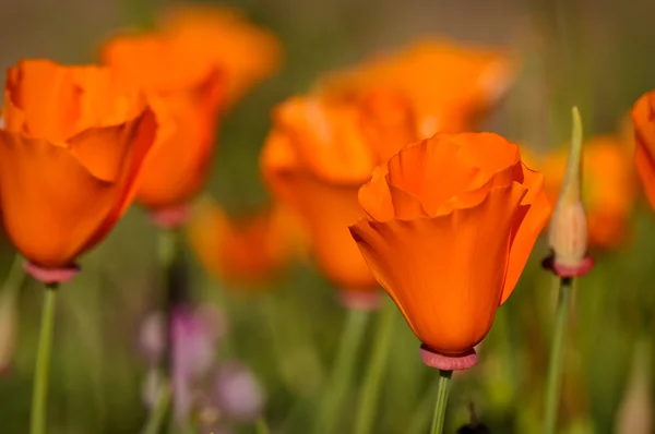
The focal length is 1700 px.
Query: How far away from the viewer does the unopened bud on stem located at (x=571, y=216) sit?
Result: around 31.3 cm
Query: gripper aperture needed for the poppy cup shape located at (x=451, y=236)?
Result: around 3.1 cm
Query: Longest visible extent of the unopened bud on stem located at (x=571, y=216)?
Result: around 3.1 cm
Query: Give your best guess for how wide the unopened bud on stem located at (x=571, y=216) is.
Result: around 0.6 cm
